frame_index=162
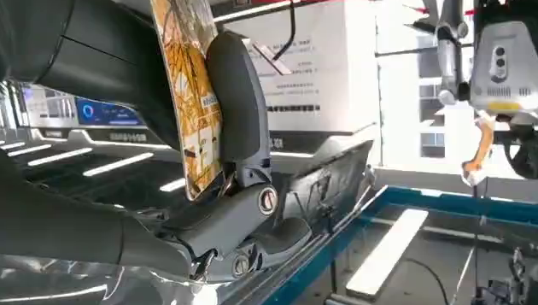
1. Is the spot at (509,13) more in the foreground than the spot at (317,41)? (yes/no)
yes
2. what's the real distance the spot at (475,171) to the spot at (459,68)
47 cm
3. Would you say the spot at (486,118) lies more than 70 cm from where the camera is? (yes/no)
yes
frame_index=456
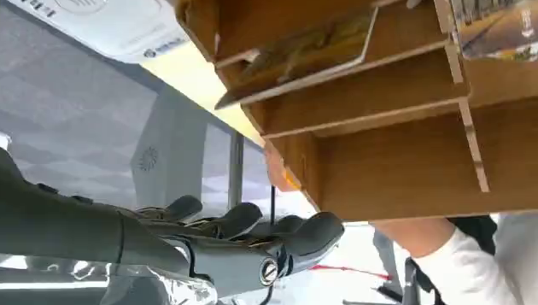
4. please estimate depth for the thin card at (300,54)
14 cm
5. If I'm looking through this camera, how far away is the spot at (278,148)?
22 cm
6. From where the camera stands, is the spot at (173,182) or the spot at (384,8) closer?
the spot at (384,8)
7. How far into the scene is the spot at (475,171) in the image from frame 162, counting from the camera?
160 cm
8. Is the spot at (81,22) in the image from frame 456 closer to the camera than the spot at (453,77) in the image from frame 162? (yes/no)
yes
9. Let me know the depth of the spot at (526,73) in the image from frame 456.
22 cm
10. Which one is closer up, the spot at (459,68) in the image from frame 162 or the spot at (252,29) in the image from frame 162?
the spot at (459,68) in the image from frame 162
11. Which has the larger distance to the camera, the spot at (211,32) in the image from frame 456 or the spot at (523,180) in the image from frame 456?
the spot at (523,180) in the image from frame 456
